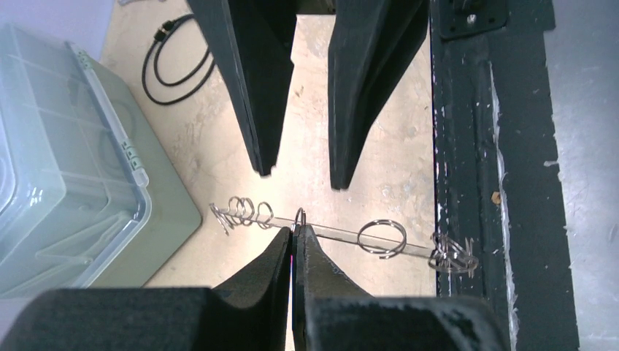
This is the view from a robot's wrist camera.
**how much further back is the spot at pixel (206, 55) compared to the spot at pixel (277, 257)
(A) 5.9 in
(B) 8.5 in
(C) 12.2 in
(D) 17.6 in**
(D) 17.6 in

**I'd like the distance from the camera to the spot at pixel (80, 223).
(A) 12.8 in
(B) 8.3 in
(C) 5.4 in
(D) 3.5 in**
(A) 12.8 in

**How far is the spot at pixel (468, 39) beyond the spot at pixel (588, 325) as seen from the camera?
(A) 4.0 in
(B) 7.9 in**
(A) 4.0 in

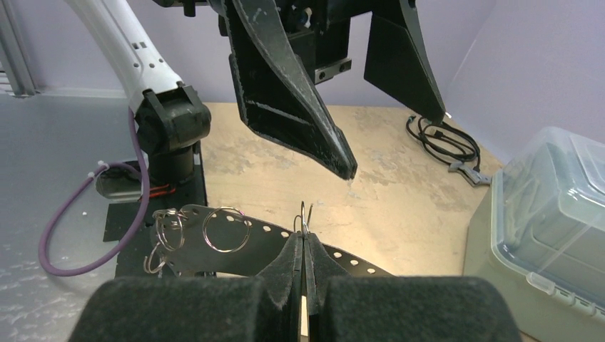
**how much further back is the spot at pixel (394, 170) compared to the spot at pixel (38, 162)
(A) 7.2 in
(B) 14.5 in**
(A) 7.2 in

**I'd like the distance from the camera to the spot at pixel (52, 149).
(A) 13.0 in
(B) 19.2 in**
(B) 19.2 in

**How far is the spot at pixel (369, 137) beyond the spot at pixel (280, 157) as seen from the camera?
(A) 10.1 in
(B) 5.0 in**
(B) 5.0 in

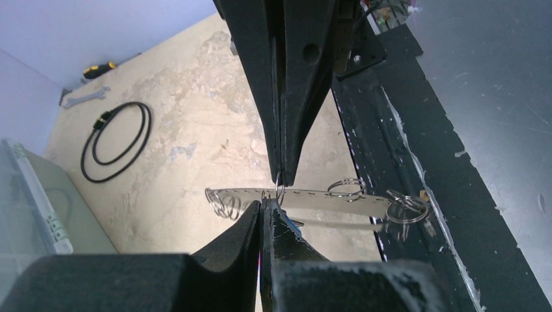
**how much further back is the spot at pixel (68, 14) compared to the spot at pixel (424, 73)
(A) 11.7 in
(B) 19.7 in**
(A) 11.7 in

**I'd like the distance from the camera to the spot at pixel (229, 73).
(A) 3.7 in
(B) 6.5 in
(C) 11.5 in
(D) 20.1 in**
(D) 20.1 in

**How far is the spot at pixel (536, 25) beyond the spot at pixel (282, 143) as seen from the camera?
(A) 1.8 in
(B) 3.3 in
(C) 6.1 in**
(C) 6.1 in

